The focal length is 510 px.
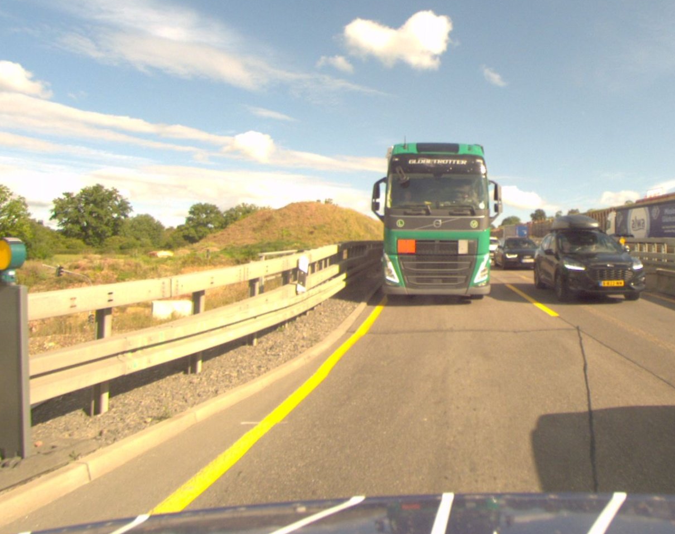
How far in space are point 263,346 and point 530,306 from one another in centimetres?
640

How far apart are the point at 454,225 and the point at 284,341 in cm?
452

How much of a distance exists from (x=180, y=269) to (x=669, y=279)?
71947 millimetres

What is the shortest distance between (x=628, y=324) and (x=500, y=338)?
2.75 m

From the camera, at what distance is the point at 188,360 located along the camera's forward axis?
544cm

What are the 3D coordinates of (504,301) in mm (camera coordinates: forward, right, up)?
(12185, 4254, -879)

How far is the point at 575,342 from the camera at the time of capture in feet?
24.3

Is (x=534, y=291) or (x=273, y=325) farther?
(x=534, y=291)

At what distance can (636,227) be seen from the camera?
37.6 m

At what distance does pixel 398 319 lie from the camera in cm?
1028

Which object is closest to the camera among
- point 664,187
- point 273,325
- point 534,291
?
point 273,325

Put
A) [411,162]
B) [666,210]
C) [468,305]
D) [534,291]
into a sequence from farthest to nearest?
[666,210] → [534,291] → [468,305] → [411,162]

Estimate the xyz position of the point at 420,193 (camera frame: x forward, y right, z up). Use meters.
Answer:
(12.68, 2.22, 1.86)

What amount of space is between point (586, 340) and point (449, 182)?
4.94m

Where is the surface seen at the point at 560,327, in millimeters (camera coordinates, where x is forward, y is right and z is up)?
(8602, 4067, -1113)

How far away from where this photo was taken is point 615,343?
23.3ft

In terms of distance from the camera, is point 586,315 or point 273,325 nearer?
point 273,325

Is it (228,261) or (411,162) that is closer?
(411,162)

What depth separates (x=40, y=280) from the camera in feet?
243

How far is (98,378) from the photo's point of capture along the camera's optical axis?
4.48m

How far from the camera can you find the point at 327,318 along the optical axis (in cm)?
1041

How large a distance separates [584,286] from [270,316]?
7.05m

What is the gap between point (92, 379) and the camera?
4448 mm
